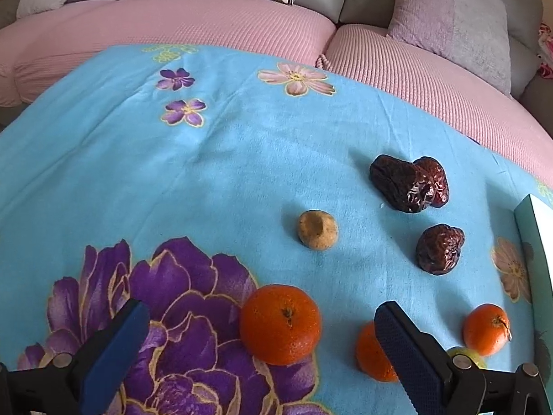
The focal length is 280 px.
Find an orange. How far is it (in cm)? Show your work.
Position in the image: (278, 320)
Opposite edges: (239, 324), (321, 324)
Apparent size = 321 − 239 = 82 px
Real size ≈ 3.6 cm
Distance from the camera = focal length × real size ÷ apparent size = 280 × 3.6 ÷ 82 = 12.3 cm
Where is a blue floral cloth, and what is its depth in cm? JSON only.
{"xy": [159, 177], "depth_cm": 18.3}
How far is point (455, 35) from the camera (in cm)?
46.1
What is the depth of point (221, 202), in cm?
17.9
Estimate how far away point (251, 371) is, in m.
0.122
